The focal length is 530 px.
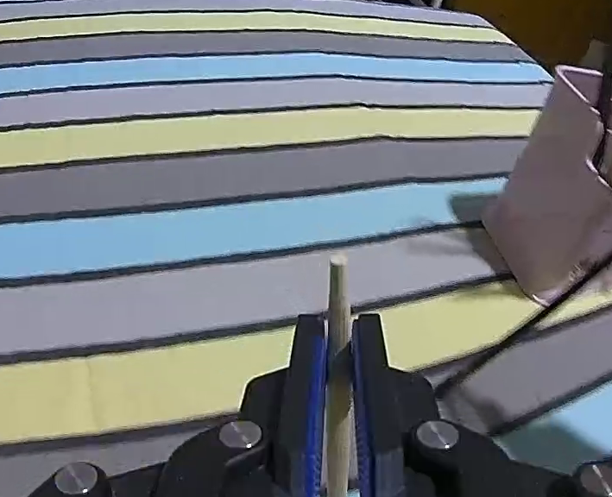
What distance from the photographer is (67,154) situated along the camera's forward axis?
369mm

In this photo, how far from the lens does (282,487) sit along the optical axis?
78 mm

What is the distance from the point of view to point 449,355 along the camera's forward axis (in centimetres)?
31.8

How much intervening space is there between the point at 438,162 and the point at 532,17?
64.68 inches

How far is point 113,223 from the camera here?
1.106ft

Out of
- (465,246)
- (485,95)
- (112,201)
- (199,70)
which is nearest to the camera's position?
(112,201)

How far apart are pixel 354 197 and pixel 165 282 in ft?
0.52

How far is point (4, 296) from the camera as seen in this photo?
283 millimetres

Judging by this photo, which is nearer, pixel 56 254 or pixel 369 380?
pixel 369 380

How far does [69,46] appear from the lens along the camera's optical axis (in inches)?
18.43

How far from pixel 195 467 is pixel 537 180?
0.33 m

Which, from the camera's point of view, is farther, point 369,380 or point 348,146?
point 348,146

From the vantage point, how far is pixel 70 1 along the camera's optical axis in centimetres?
53.3

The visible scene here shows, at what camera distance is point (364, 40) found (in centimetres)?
59.0

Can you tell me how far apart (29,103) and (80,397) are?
27.2 cm

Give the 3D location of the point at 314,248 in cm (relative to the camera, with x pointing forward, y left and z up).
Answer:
(35.7, -0.6, 0.0)

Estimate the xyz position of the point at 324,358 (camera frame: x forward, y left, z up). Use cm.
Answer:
(11.1, -0.4, -2.3)

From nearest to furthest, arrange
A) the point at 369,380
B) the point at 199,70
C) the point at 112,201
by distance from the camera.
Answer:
the point at 369,380
the point at 112,201
the point at 199,70

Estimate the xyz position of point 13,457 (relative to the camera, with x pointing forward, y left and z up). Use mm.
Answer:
(225, 148, -109)

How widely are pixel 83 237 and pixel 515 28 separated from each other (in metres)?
1.85

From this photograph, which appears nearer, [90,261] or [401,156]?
[90,261]

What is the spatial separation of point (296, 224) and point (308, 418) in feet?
0.92

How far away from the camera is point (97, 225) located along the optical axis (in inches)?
13.12
